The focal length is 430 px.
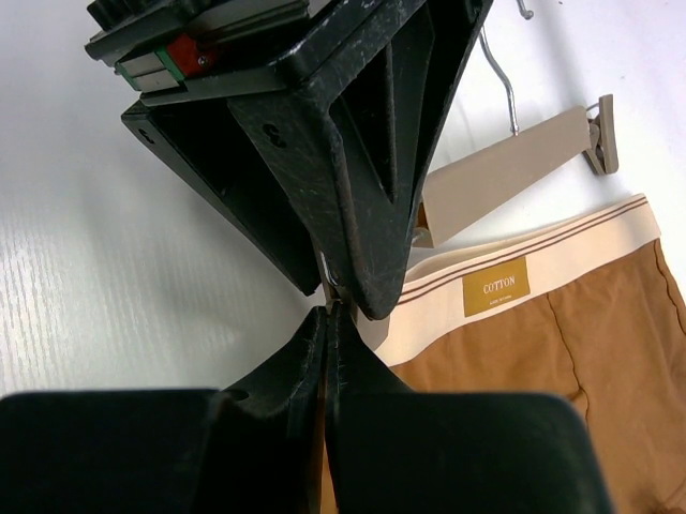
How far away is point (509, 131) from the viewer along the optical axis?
0.287 meters

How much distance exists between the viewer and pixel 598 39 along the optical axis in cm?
34.8

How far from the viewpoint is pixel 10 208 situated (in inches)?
6.58

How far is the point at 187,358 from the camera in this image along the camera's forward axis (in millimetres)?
182

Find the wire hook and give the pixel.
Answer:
(504, 79)

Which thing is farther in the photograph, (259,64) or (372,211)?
(372,211)

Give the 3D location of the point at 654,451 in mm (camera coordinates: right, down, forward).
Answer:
(206, 127, 279)

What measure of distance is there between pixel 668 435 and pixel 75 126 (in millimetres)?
397

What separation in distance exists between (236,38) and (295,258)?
88 mm

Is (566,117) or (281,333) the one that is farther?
(566,117)

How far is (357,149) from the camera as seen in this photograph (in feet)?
0.313

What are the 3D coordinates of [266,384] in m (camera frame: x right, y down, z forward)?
(-0.015, 0.023, 0.079)

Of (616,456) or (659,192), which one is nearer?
(616,456)

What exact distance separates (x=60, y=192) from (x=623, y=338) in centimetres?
34.0

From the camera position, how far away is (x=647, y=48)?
374 millimetres

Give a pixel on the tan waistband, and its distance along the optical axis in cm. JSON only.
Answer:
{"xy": [536, 252], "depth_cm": 27.3}

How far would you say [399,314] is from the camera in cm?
22.4

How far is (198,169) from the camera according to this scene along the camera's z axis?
0.389 feet

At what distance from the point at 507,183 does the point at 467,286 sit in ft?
0.201
